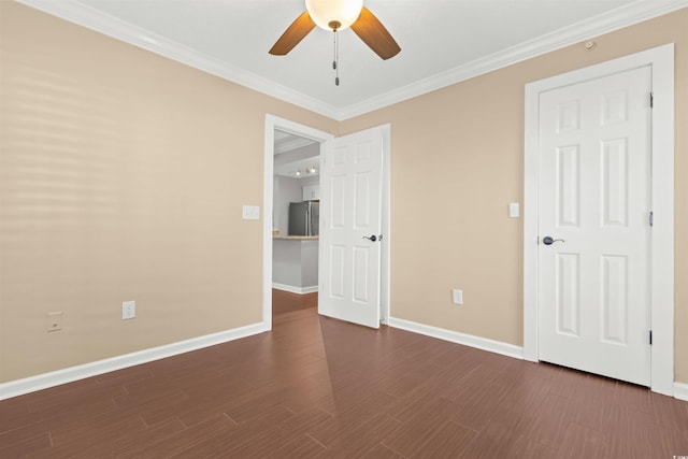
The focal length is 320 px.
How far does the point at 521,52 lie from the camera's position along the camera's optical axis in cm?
260

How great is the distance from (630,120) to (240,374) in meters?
3.20

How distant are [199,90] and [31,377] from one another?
7.89ft

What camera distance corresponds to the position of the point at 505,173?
2723mm

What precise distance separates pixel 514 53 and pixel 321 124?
2092mm

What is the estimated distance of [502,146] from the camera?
2.74 m

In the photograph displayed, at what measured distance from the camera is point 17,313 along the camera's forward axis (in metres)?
1.99

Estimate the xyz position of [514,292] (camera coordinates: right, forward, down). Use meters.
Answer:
(1.41, 2.66, 0.53)

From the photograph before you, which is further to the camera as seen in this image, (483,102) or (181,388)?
(483,102)

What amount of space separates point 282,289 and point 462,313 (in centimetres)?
347

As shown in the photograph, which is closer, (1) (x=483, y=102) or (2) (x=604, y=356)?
(2) (x=604, y=356)

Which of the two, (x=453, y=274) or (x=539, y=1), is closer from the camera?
(x=539, y=1)

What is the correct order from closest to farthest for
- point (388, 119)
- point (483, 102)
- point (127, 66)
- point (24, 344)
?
point (24, 344) → point (127, 66) → point (483, 102) → point (388, 119)

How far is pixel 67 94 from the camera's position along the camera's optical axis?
7.11 feet

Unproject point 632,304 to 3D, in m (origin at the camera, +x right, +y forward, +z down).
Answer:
(1.93, 2.15, 0.50)

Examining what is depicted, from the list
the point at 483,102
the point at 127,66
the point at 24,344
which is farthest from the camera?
the point at 483,102

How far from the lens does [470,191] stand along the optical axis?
293cm

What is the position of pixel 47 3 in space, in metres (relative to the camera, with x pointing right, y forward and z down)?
(-1.92, 2.08, -1.46)

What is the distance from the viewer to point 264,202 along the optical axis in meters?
3.29

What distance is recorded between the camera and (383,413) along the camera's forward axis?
1809mm

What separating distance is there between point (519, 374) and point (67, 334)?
314 cm

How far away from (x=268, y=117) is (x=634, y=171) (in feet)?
10.0

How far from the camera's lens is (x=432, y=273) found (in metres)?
3.18
